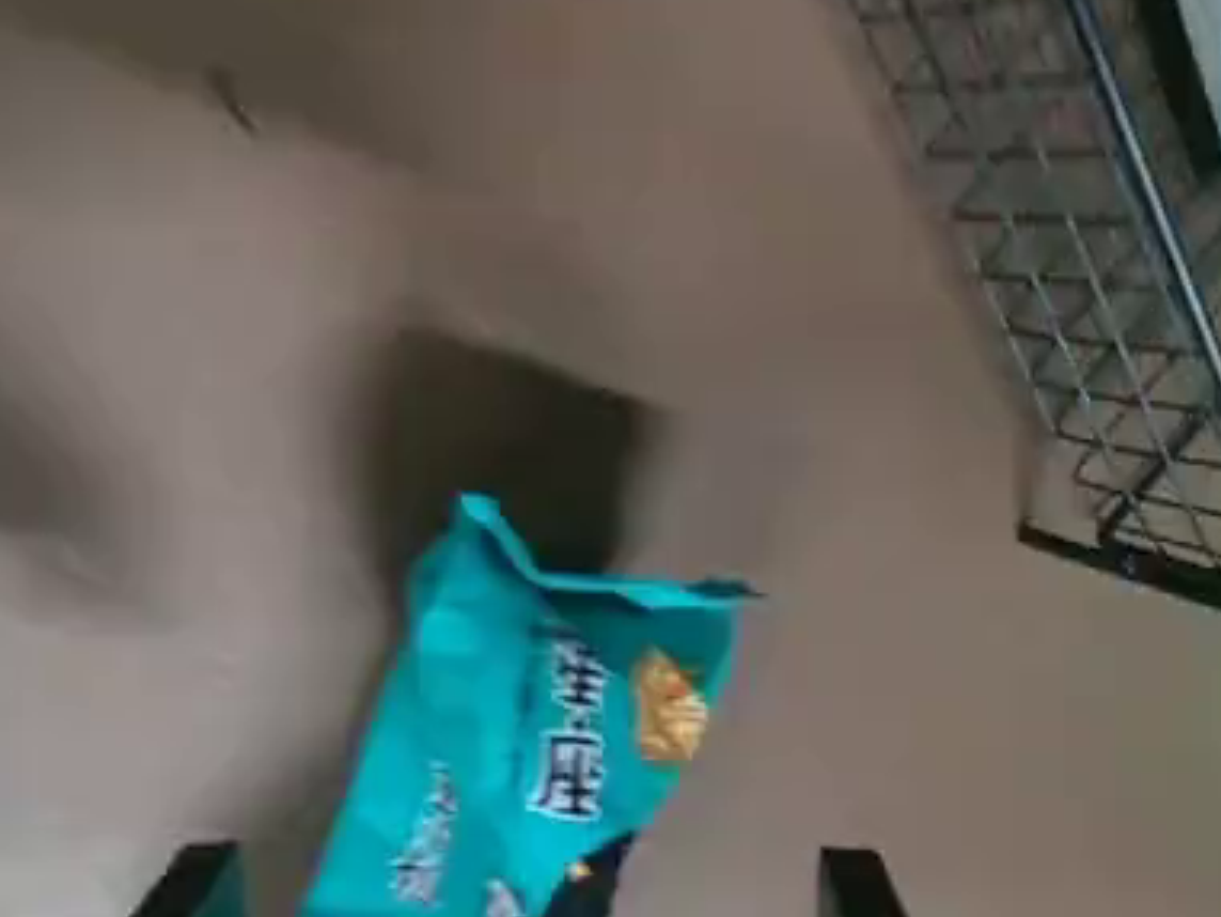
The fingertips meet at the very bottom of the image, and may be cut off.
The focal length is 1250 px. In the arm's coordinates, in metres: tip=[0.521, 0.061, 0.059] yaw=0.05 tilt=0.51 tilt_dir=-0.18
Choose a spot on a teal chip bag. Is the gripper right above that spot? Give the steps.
Teal chip bag: at (549, 697)
Going straight down, the gripper lands at: (509, 846)
Offset right in the image ≈ 0.007 m
Offset up in the image ≈ 0.019 m
Image right, in the arm's axes = (cos(yaw), sin(yaw)) = (cos(0.05), sin(0.05)) = (0.999, 0.050)
Image up, in the arm's axes = (-sin(yaw), cos(yaw)) = (-0.050, 0.999)
Move = offset right × image right + offset up × image up = 0.007 × (0.999, 0.050) + 0.019 × (-0.050, 0.999) = (0.006, 0.019) m
Target = tip + move = (0.521, 0.061) + (0.006, 0.019) = (0.527, 0.080) m
Distance to move = √(0.006² + 0.019²) = 0.01992 m
Lined up (within 0.02 m)? 0.01992 < 0.02, so yes
